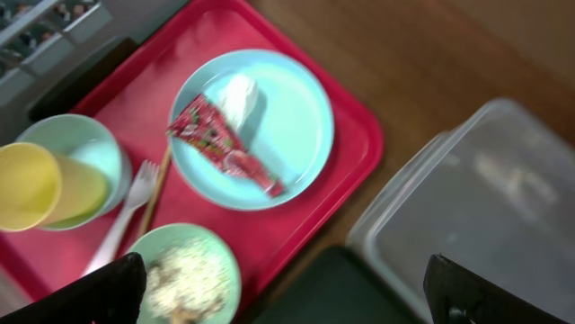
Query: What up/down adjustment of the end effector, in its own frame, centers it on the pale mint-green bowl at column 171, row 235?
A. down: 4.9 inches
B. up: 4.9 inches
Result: A
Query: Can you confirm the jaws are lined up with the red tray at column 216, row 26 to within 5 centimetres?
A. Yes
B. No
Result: B
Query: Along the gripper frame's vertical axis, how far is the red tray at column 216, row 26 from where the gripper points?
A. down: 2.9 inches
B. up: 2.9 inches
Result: B
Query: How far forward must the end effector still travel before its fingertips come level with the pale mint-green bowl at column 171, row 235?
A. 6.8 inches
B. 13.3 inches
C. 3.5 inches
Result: A
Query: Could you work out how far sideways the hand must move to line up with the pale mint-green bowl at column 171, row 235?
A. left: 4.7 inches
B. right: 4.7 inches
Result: A
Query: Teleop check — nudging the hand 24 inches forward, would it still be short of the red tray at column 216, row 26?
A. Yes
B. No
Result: B
